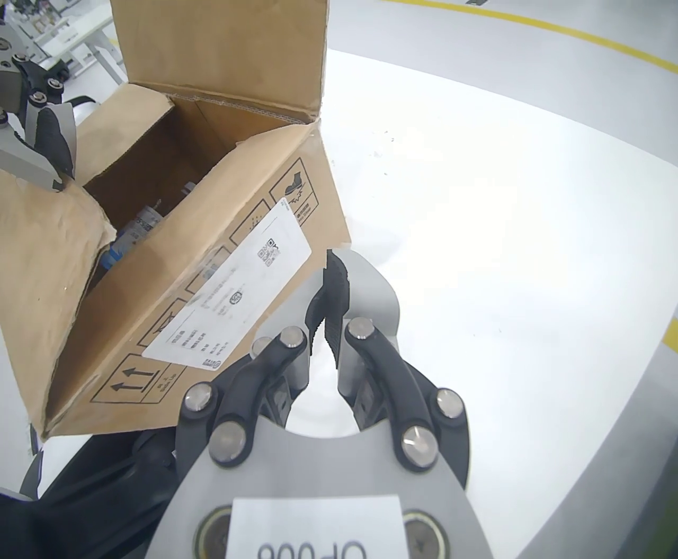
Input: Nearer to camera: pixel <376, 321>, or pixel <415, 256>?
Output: pixel <376, 321>
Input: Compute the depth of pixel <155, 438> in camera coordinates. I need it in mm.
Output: 628
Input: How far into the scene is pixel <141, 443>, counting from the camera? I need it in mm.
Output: 625
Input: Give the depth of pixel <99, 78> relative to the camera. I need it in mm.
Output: 2607
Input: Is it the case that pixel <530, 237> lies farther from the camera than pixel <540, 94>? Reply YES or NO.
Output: NO
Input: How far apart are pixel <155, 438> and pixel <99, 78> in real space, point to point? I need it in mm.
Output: 3886
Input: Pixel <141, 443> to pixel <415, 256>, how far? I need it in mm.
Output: 805
